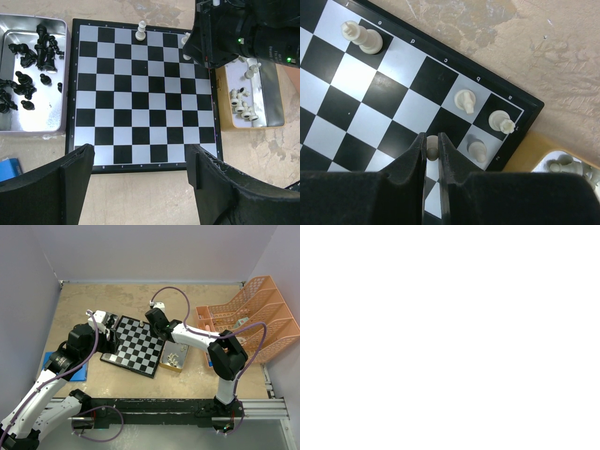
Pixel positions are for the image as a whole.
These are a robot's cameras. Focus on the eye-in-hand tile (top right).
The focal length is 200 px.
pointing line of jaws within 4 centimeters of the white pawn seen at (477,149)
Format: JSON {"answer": false}
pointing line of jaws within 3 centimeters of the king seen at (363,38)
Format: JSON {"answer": false}
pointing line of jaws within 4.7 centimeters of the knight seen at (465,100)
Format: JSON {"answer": true}
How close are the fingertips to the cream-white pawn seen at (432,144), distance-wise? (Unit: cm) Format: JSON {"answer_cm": 1.1}
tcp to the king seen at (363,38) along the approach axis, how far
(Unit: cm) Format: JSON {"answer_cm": 5.0}
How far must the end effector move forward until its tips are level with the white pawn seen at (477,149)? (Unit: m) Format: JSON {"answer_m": 0.007}
